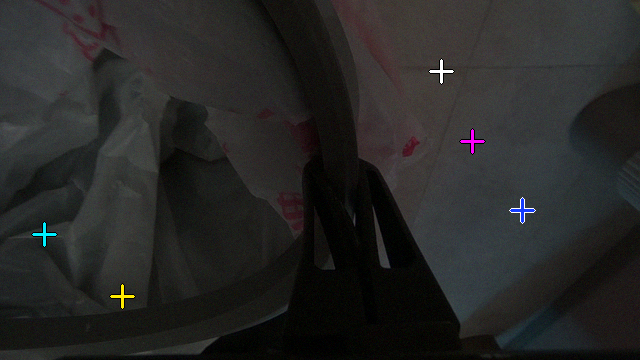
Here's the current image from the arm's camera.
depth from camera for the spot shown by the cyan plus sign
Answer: 18.5 cm
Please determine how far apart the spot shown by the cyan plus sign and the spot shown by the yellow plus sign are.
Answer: 5.7 cm
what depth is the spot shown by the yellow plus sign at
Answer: 19.2 cm
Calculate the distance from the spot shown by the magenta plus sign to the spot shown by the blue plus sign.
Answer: 24.3 cm
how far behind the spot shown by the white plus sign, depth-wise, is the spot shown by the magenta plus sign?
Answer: 8.8 cm
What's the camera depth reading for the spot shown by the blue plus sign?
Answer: 63.1 cm
